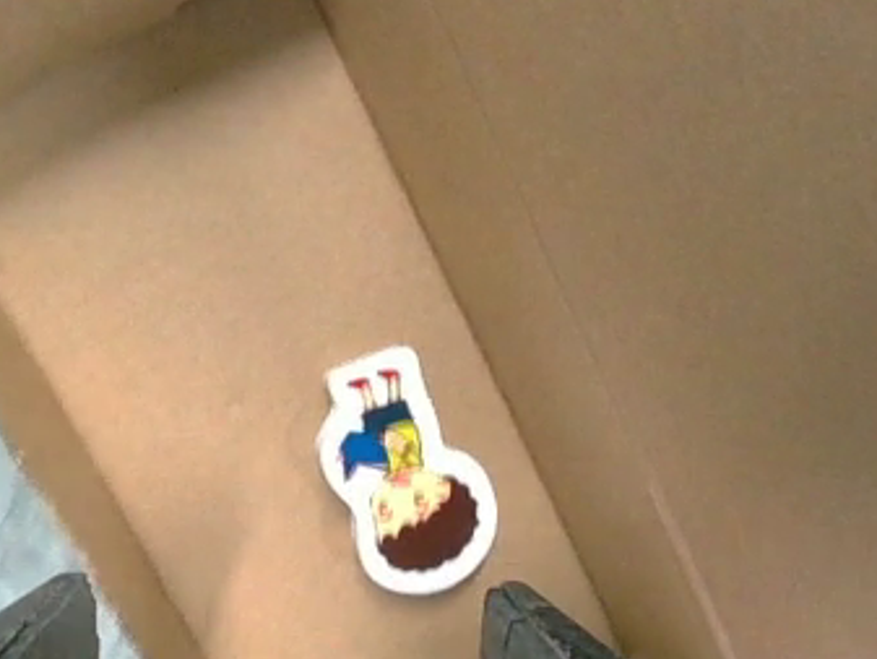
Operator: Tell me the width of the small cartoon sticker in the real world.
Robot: 2.7 cm
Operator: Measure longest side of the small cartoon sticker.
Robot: 5.3 cm
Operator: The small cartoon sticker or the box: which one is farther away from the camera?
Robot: The small cartoon sticker
